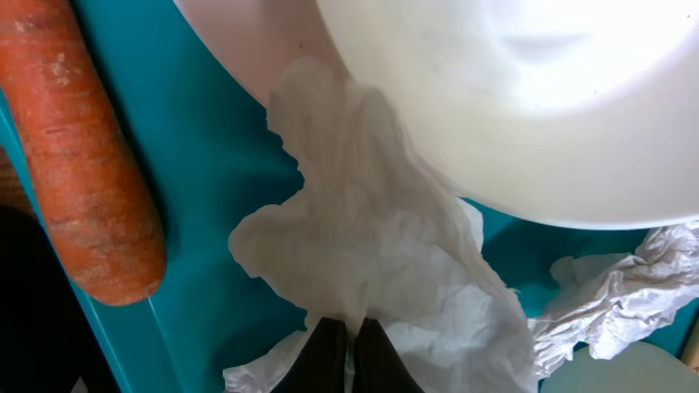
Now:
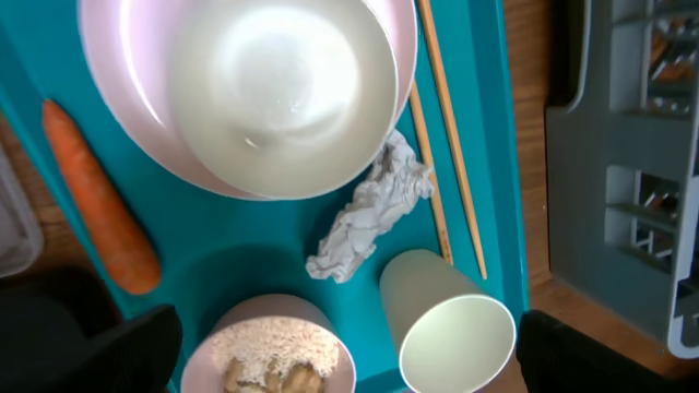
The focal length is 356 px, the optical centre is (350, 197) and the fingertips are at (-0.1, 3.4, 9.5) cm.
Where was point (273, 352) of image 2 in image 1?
out of view
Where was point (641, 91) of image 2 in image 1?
out of view
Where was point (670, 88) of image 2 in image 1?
out of view
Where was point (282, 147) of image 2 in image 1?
[478, 62]
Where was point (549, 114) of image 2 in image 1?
out of view
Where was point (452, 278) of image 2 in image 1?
out of view
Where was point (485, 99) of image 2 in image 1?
out of view
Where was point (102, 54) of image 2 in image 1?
out of view
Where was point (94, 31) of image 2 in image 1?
out of view
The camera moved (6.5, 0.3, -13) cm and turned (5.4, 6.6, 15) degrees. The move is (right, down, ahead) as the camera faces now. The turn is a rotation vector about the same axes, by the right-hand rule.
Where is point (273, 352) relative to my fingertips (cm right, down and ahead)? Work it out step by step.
Same point in image 1: out of view, so can't triangulate
Depth by eye ≈ 26.9 cm
Right of the camera = (x - centre x) × depth / focal length = (273 - 350) × 26.9 / 356 = -5.8 cm
Down from the camera = (y - centre y) × depth / focal length = (352 - 197) × 26.9 / 356 = 11.7 cm
Offset = (right, down, depth) - fingertips = (-5.8, 11.7, 26.9) - (-0.1, 3.4, 9.5) = (-5.7, 8.3, 17.4) cm
Between the fingers? no
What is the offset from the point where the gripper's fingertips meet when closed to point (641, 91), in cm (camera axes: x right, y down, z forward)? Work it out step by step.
Same point in image 1: out of view, so can't triangulate
Depth by eye ≈ 19.9 cm
Right of the camera ≈ 16.5 cm
Down from the camera ≈ -6.0 cm
Offset = (right, down, depth) - fingertips = (16.5, -6.0, 19.9) - (-0.1, 3.4, 9.5) = (16.6, -9.4, 10.4) cm
Between the fingers? no
